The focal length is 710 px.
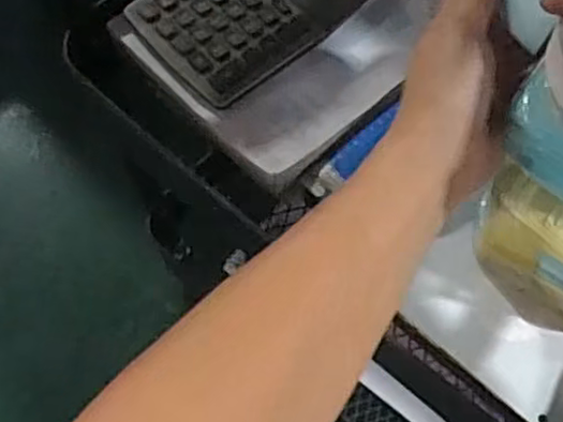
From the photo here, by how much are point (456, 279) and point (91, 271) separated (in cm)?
58.1

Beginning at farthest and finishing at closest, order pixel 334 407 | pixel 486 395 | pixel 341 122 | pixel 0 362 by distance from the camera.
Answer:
1. pixel 0 362
2. pixel 341 122
3. pixel 486 395
4. pixel 334 407

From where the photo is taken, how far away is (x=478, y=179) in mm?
328

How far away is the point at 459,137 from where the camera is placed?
311 millimetres

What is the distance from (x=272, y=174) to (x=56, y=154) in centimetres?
56.4

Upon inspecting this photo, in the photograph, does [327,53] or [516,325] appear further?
[327,53]

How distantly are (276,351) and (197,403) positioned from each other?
3.3 centimetres

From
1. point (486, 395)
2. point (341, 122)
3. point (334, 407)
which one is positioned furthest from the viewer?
point (341, 122)

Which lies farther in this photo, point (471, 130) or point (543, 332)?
point (543, 332)

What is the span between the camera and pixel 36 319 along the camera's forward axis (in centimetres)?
83.5

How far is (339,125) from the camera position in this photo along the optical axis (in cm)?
43.3

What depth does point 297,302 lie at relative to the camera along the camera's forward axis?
0.868 feet

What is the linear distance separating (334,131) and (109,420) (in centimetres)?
24.8

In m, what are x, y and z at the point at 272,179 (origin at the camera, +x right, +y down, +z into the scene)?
(-0.005, -0.019, 0.417)

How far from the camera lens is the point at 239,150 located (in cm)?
42.0

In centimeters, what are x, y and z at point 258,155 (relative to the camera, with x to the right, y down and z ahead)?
(-1.3, -3.3, 42.0)

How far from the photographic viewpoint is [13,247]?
0.84 metres

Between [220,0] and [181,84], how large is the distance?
0.07 m

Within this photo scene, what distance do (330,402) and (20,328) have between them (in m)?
0.64

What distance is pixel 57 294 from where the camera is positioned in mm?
854

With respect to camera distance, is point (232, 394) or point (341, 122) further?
point (341, 122)

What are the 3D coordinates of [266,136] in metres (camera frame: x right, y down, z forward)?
(-0.009, -0.045, 0.428)

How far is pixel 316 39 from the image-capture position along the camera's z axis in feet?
1.47
